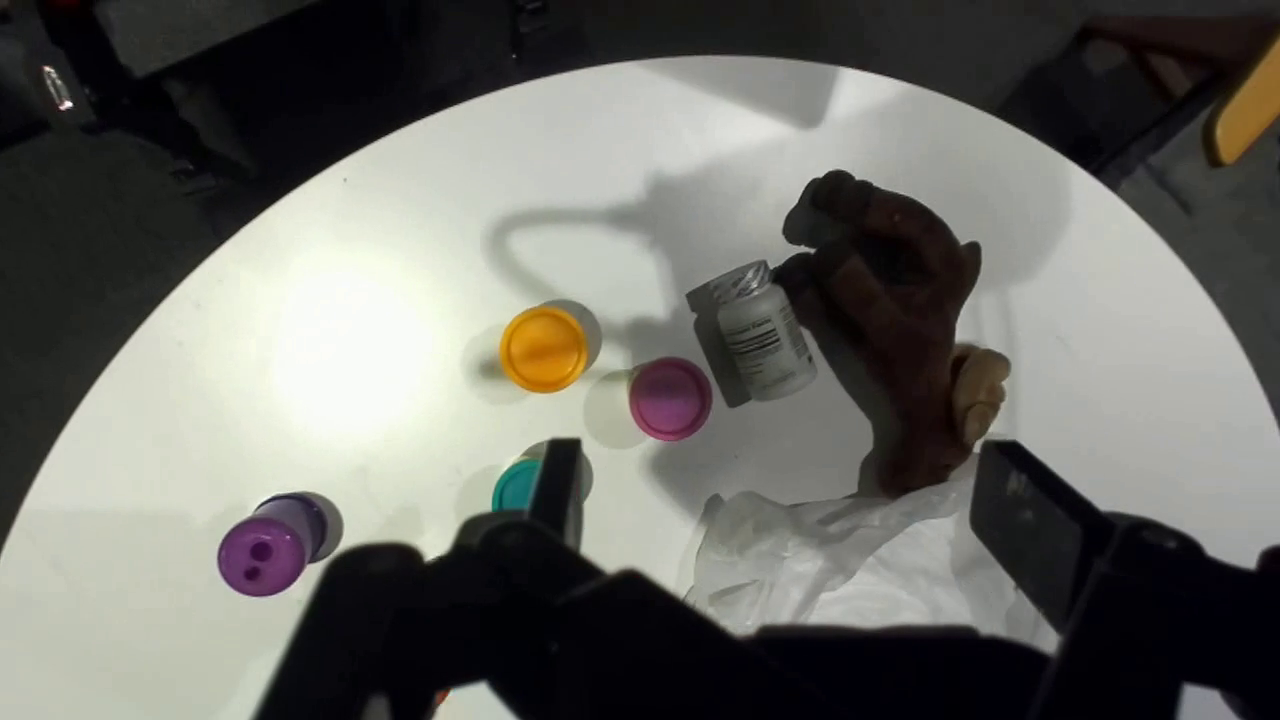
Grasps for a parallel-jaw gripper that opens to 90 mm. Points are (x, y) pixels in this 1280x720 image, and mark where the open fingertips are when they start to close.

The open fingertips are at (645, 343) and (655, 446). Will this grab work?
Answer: Yes

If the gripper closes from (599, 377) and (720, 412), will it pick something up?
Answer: Yes

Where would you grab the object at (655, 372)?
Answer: [[629, 438], [695, 348]]

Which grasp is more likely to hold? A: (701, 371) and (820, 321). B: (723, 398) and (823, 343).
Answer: B

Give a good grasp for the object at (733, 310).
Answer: [[710, 351], [800, 312]]

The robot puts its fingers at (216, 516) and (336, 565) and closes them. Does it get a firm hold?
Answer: Yes

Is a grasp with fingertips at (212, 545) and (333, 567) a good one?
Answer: Yes

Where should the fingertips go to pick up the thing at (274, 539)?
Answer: [[230, 504], [322, 576]]

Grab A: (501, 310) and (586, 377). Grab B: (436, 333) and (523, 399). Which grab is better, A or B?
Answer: A

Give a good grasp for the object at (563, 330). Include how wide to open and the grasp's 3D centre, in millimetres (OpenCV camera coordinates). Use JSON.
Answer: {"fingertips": [[488, 368], [596, 326]], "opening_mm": 71, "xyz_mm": [-62, -11, 456]}

